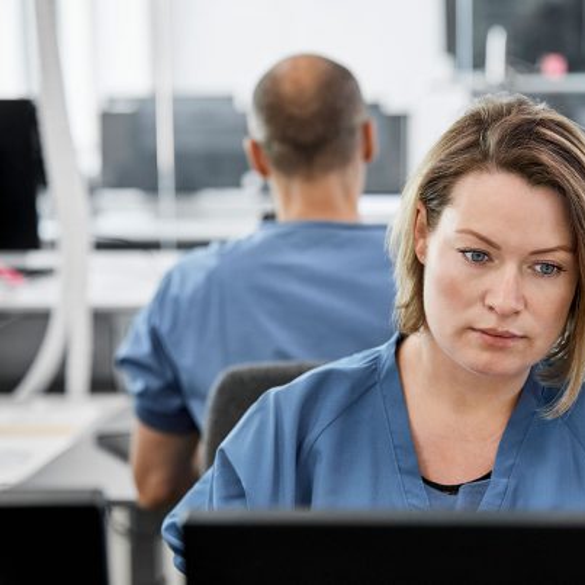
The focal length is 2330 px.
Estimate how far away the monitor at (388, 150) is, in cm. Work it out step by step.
Endpoints: (379, 105), (377, 193)
Real size ≈ 28.0 cm
Apparent size = √((379 - 377)² + (193 - 105)²) = 88 px
Depth = focal length × real size / apparent size = 2330 × 28.0 / 88 = 741.4 cm
